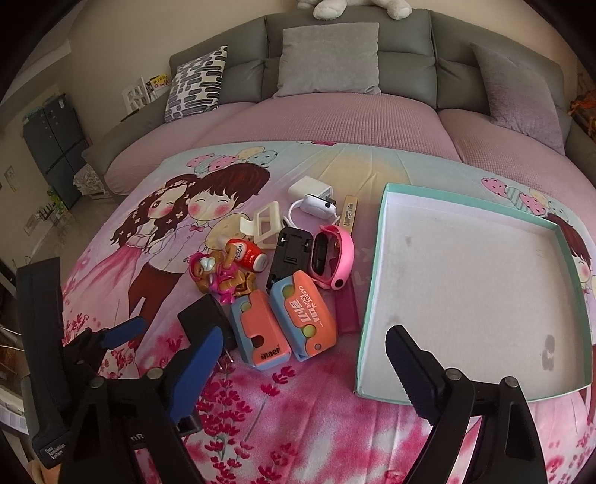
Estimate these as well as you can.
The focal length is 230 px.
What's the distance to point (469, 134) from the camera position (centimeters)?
43 cm
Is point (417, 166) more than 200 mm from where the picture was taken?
yes
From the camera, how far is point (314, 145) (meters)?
0.40 m
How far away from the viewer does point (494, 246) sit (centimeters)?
20 cm
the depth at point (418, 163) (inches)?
13 in
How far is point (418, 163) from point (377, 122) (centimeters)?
22 cm
